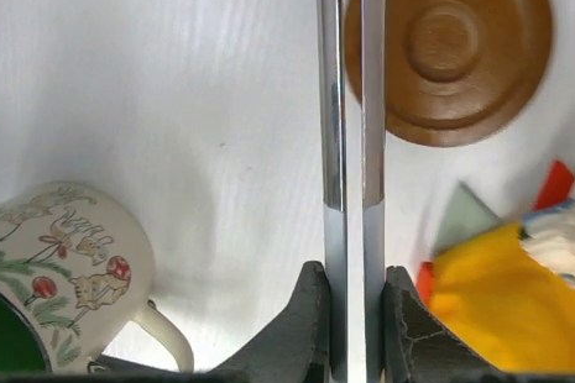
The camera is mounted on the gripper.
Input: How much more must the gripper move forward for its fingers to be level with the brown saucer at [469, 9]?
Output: Close to 0.169 m.
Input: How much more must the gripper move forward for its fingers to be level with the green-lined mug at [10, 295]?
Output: Close to 0.037 m.
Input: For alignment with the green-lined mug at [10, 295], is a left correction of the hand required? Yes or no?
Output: yes
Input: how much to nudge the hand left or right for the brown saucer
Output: Should be 0.053 m to the right.
